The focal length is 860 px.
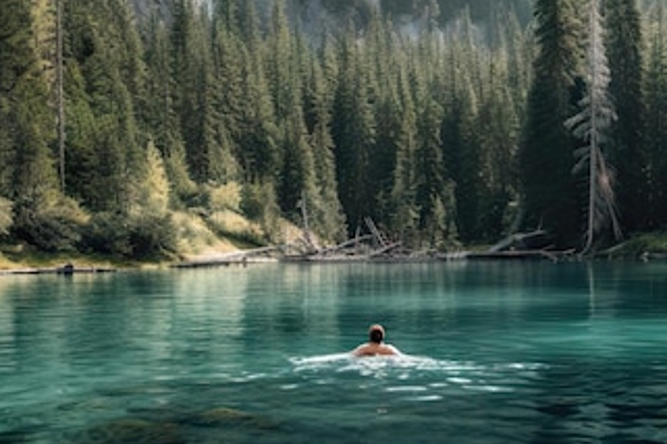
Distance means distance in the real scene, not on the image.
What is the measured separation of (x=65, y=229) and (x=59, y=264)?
10.0 feet

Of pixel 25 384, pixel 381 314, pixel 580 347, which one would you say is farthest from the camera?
pixel 381 314

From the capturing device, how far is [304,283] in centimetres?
4571

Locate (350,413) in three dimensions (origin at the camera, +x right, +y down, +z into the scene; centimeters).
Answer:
(23, 262, 1151)

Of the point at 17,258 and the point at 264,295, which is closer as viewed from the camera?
the point at 264,295

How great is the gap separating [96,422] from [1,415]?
1.60 meters

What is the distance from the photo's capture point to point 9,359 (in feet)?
56.7

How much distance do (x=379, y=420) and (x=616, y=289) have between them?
24.7m

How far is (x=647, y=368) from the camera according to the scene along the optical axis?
1467 centimetres

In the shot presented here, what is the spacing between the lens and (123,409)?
39.7 ft

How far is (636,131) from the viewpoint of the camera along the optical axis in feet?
237

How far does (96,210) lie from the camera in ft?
222

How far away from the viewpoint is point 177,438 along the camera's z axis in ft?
33.1

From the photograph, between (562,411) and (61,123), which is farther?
(61,123)

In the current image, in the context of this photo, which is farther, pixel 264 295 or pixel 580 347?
pixel 264 295

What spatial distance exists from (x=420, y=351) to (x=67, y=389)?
7.21m

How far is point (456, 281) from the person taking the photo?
4517 cm

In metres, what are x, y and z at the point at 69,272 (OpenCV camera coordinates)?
(-17.03, 3.38, 56.31)

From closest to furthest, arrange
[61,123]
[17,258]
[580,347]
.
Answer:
1. [580,347]
2. [17,258]
3. [61,123]

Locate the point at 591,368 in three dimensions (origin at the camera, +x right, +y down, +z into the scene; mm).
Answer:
(4574, 2602, 14837)

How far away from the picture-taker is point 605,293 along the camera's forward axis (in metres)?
31.5

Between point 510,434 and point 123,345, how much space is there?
1152 cm

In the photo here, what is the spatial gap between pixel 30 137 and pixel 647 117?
1952 inches
